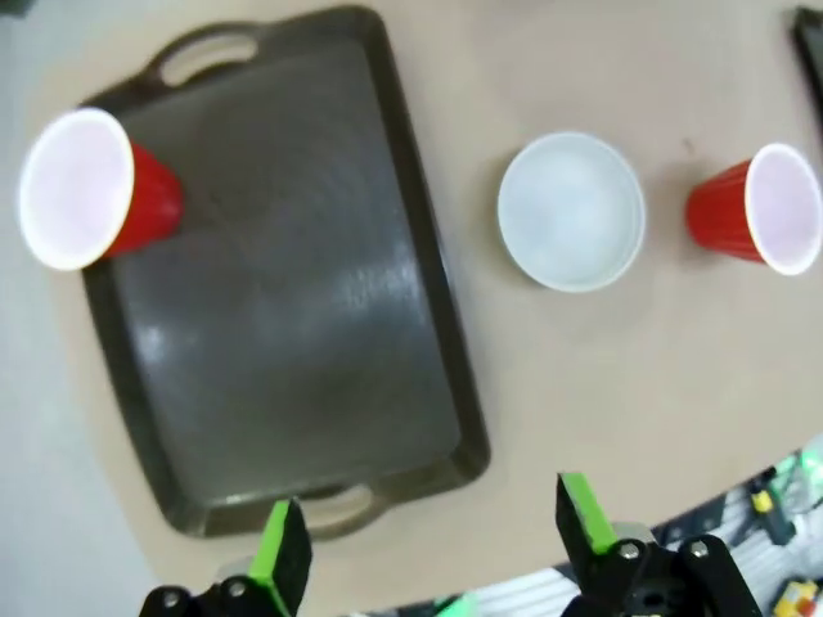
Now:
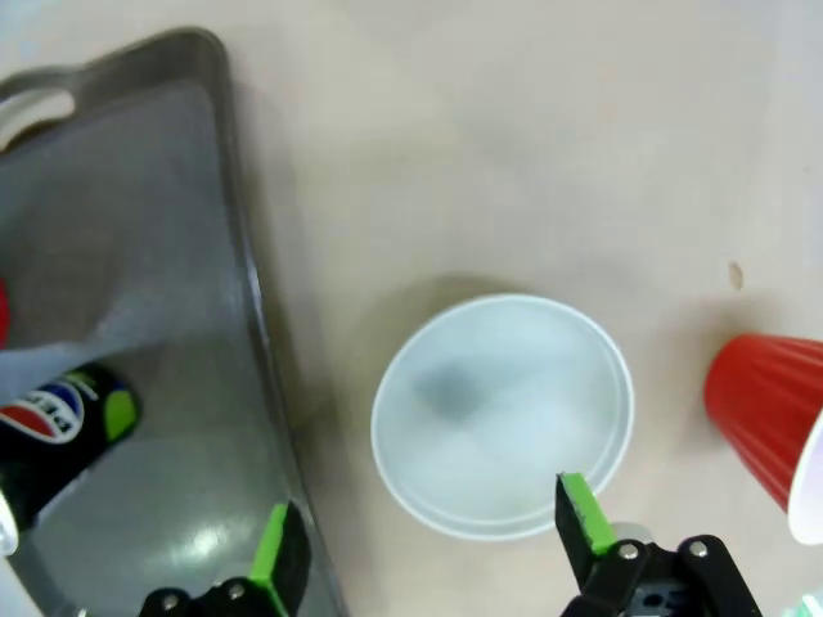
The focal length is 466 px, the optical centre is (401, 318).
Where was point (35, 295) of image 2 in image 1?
[219, 171]
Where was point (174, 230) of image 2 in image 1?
[334, 120]
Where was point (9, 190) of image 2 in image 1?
[197, 103]
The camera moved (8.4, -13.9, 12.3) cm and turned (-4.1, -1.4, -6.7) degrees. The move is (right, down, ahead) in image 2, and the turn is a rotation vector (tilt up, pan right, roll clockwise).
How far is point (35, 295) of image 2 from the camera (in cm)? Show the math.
Match in image 1: (219, 171)
Lens distortion: too large to triangulate
Estimated depth ~ 20.0 cm
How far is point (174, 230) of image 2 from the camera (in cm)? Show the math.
Match in image 1: (334, 120)
Lens distortion: too large to triangulate
Estimated depth ~ 20.1 cm
